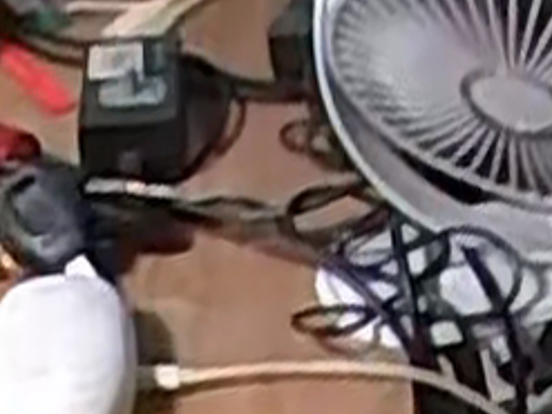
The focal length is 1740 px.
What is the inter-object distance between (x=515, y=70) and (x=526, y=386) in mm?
127

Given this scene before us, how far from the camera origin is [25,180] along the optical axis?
740 mm

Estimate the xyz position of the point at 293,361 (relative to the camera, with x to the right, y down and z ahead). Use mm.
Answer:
(7, 59, 669)

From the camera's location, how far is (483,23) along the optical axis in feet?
2.060

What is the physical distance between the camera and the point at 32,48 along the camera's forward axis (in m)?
0.975

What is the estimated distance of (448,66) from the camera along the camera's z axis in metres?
0.653

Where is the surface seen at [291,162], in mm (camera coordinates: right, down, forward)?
(7, -21, 815)

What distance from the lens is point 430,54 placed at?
2.129 ft

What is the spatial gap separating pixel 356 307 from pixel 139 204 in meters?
0.123

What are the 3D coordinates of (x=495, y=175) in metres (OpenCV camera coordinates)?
(0.089, -0.013, 0.720)

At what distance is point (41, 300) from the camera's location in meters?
0.662

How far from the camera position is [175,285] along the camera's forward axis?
73.0 cm

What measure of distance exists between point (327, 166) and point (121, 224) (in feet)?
0.368

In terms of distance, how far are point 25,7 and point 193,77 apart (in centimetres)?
24.1

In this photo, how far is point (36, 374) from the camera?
61.8 centimetres

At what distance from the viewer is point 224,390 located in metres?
0.657
